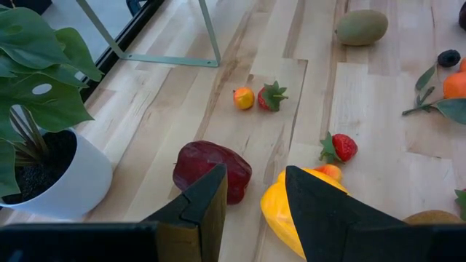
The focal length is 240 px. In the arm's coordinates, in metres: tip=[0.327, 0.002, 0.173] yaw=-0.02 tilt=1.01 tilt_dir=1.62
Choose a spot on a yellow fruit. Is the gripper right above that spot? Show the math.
Yellow fruit: at (279, 209)
Spot straight below the gripper: (264, 250)
Error right in the image ≈ 0.016 m
Error up in the image ≈ 0.020 m
Image right, in the arm's axes = (cos(yaw), sin(yaw)) = (cos(-0.02), sin(-0.02)) = (1.000, -0.020)
Image up, in the arm's axes = (-sin(yaw), cos(yaw)) = (0.020, 1.000)
Move = error right × image right + error up × image up = 0.016 × (1.000, -0.020) + 0.020 × (0.020, 1.000) = (0.016, 0.020) m
Target = tip + move = (0.327, 0.002) + (0.016, 0.020) = (0.343, 0.022) m
Distance to move = √(0.016² + 0.020²) = 0.026 m
Lined up (within 0.02 m)? 0.026 ≥ 0.02, so no
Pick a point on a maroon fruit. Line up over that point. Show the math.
Maroon fruit: at (196, 159)
Spot straight below the gripper: (264, 250)
Error right in the image ≈ -0.062 m
Error up in the image ≈ 0.075 m
Image right, in the arm's axes = (cos(yaw), sin(yaw)) = (cos(-0.02), sin(-0.02)) = (1.000, -0.020)
Image up, in the arm's axes = (-sin(yaw), cos(yaw)) = (0.020, 1.000)
Move = error right × image right + error up × image up = -0.062 × (1.000, -0.020) + 0.075 × (0.020, 1.000) = (-0.060, 0.076) m
Target = tip + move = (0.327, 0.002) + (-0.060, 0.076) = (0.267, 0.078) m
Distance to move = √((-0.060)² + 0.076²) = 0.097 m
Already lined up (within 0.02 m)? 0.097 ≥ 0.02, so no
